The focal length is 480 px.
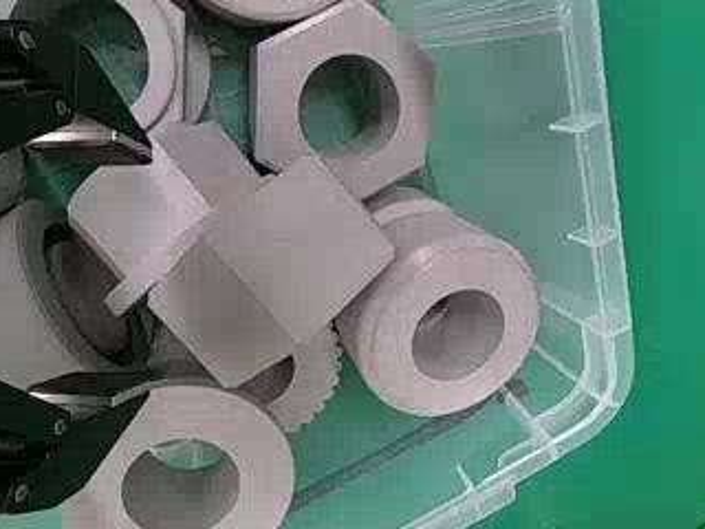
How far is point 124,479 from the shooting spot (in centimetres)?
20.6

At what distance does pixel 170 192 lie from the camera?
18.8 cm

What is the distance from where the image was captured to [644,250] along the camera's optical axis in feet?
1.30

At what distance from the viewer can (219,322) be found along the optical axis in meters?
0.17

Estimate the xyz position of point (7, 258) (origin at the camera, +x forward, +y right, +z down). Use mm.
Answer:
(174, -127, -2)

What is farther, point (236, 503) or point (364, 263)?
point (236, 503)

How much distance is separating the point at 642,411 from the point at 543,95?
0.41 metres

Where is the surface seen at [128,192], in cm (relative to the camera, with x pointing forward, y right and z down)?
(18.6, -8.8, -2.8)

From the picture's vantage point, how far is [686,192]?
1.277 feet

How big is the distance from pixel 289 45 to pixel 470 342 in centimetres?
17.1

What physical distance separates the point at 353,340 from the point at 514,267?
0.273 ft

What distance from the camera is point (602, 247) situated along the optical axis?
18.8 cm

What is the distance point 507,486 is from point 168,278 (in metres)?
0.18

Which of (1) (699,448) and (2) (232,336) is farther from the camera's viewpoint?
(1) (699,448)

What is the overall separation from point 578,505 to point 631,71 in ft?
1.36

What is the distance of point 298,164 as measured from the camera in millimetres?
168

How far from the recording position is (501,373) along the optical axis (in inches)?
9.73

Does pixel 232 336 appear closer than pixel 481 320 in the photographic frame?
Yes

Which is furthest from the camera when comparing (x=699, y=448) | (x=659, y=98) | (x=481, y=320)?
(x=699, y=448)

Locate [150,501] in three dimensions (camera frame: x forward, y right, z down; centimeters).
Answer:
(22.4, -9.6, 11.3)

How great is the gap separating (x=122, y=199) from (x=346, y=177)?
3.97 inches

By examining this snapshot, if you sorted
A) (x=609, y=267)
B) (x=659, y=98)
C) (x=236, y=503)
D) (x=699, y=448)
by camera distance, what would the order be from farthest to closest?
(x=699, y=448), (x=659, y=98), (x=236, y=503), (x=609, y=267)

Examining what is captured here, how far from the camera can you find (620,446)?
1.545 ft
